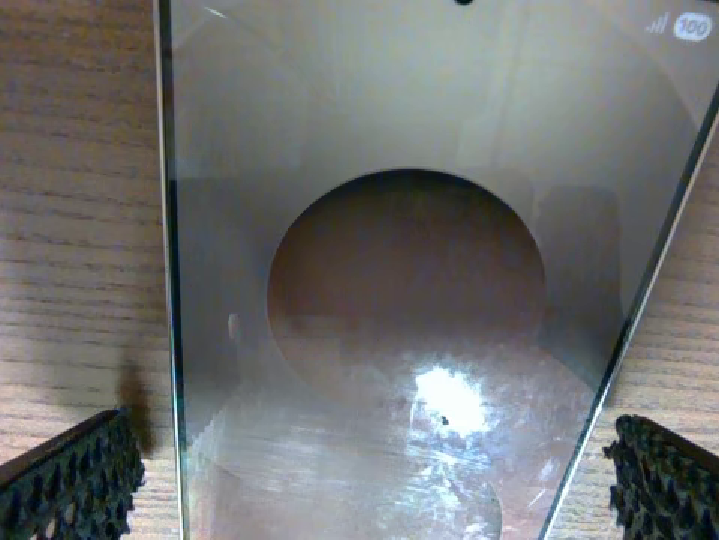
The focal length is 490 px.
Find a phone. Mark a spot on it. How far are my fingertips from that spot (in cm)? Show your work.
Where the fingertips would meet: pixel (382, 442), depth: about 9.5 cm
Phone: pixel (432, 156), depth: about 7.5 cm
Ahead = object depth - fingertip depth = 7.5 - 9.5 = -2.0 cm
Right of the fingertips: about 0.8 cm
Down from the fingertips: about -5.1 cm
Distance = sqrt(ahead^2 + right^2 + down^2) = sqrt((-2.0)^2 + 0.8^2 + (-5.1)^2) = 5.5 cm
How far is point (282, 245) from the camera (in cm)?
8.0
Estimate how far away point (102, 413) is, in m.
0.090
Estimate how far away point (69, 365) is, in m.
0.092
